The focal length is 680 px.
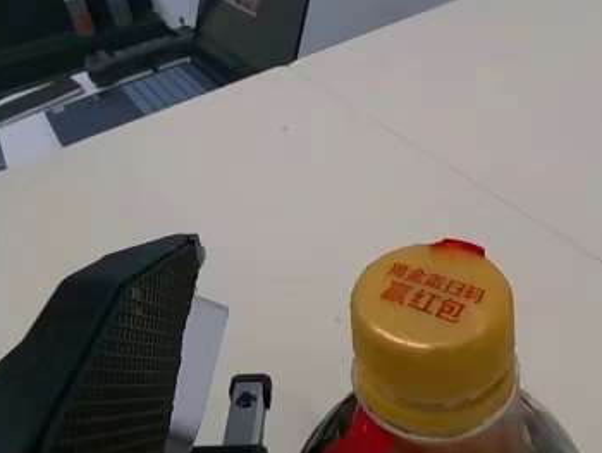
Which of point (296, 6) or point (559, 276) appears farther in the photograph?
point (296, 6)

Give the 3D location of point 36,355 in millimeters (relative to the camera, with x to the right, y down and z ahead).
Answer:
(-26, 12, 68)

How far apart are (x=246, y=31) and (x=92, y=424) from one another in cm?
94.3

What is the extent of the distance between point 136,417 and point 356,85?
1.955ft

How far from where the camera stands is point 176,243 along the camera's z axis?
97 millimetres

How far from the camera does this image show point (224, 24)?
3.246ft

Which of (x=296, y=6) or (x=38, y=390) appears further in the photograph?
(x=296, y=6)

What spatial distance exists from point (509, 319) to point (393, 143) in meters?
0.443

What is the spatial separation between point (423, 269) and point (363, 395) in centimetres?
2.4

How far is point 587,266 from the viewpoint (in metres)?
0.379

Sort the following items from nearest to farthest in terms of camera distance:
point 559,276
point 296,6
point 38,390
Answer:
point 38,390 → point 559,276 → point 296,6

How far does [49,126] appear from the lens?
923mm

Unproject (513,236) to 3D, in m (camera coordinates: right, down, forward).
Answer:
(0.133, 0.007, 0.414)

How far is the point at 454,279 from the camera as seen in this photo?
0.110m

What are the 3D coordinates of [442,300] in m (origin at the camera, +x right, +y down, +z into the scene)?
(0.023, 0.012, 0.107)

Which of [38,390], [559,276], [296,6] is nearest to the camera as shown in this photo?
[38,390]

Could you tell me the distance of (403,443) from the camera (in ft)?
0.381

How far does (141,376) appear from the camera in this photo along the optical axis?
81 mm

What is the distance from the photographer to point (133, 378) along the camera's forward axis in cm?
7.8

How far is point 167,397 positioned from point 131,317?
0.017 metres

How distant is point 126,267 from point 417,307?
1.81 inches

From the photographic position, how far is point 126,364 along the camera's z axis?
0.076m
